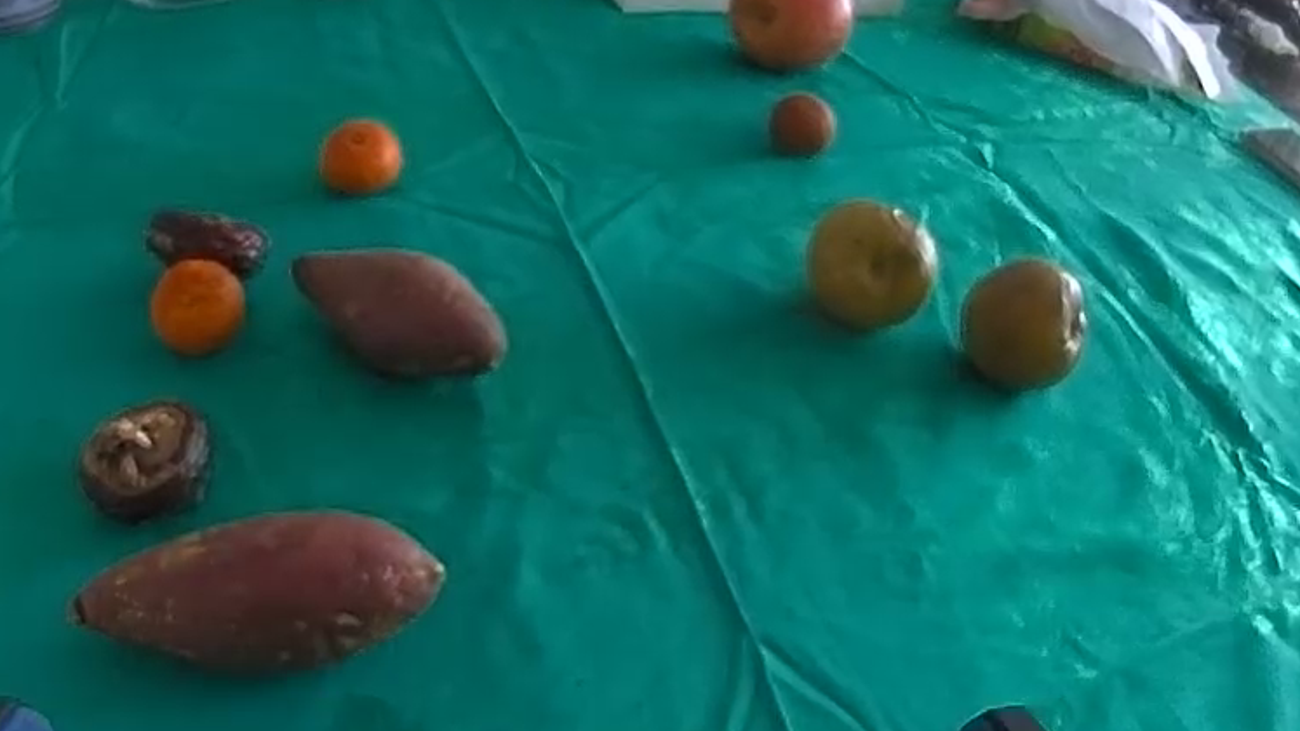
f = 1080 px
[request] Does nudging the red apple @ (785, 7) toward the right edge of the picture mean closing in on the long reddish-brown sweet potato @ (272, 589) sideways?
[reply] No
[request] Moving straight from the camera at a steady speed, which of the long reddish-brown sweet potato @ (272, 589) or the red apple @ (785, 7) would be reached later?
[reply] The red apple
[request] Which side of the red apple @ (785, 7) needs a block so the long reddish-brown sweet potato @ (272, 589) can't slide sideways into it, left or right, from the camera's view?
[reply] Left
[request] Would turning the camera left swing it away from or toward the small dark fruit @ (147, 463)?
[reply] Toward
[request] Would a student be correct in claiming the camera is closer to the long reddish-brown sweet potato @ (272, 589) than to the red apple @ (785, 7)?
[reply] Yes
